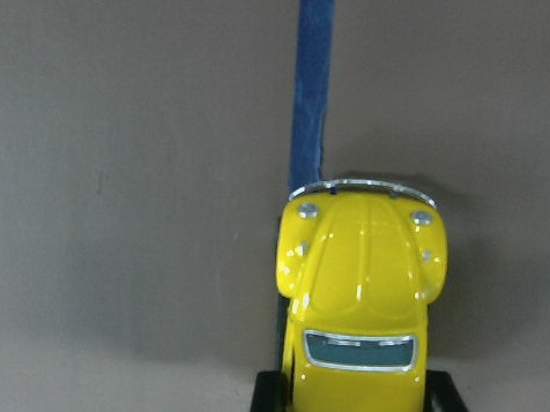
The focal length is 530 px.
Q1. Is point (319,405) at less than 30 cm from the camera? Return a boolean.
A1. true

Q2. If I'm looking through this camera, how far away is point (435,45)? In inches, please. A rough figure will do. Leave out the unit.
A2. 6

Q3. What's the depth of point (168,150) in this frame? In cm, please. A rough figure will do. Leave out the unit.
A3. 16

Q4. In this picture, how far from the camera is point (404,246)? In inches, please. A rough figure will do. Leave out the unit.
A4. 6

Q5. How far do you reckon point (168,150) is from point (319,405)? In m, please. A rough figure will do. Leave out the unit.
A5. 0.08

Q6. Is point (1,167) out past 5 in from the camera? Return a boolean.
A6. true

